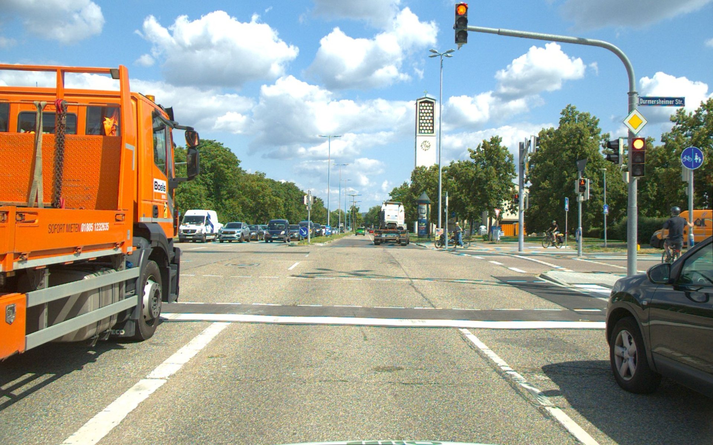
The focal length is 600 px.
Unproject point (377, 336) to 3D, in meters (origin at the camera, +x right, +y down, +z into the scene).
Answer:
(0.20, 1.44, 7.71)

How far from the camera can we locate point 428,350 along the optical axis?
7.03m

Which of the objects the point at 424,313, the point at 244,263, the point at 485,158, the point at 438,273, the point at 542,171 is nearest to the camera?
the point at 424,313

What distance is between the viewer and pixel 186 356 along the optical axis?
6.39 m

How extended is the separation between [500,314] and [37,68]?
23.8 feet

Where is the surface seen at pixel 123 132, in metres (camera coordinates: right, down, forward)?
(-2.81, -0.97, 7.07)

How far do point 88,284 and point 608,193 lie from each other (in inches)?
2306

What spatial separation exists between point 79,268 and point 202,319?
119 inches

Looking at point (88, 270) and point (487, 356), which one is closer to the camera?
point (88, 270)

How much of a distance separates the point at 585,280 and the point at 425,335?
8473 mm

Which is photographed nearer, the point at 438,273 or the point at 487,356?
the point at 487,356

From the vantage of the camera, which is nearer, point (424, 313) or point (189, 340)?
point (189, 340)

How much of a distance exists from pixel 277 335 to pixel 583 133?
5732cm

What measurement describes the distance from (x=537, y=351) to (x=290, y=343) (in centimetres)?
295

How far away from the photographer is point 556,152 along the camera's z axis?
205 feet

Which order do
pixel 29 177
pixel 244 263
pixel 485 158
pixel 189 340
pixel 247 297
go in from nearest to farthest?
pixel 29 177 < pixel 189 340 < pixel 247 297 < pixel 244 263 < pixel 485 158

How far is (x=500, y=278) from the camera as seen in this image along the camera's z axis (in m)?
15.5

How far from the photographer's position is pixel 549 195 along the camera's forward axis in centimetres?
6094

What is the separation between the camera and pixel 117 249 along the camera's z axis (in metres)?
5.96

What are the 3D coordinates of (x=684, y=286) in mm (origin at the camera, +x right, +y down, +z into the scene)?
(2560, 512, 4760)

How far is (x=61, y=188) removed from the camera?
6357mm

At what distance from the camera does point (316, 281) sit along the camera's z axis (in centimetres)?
1429

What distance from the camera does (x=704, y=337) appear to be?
4.44 metres
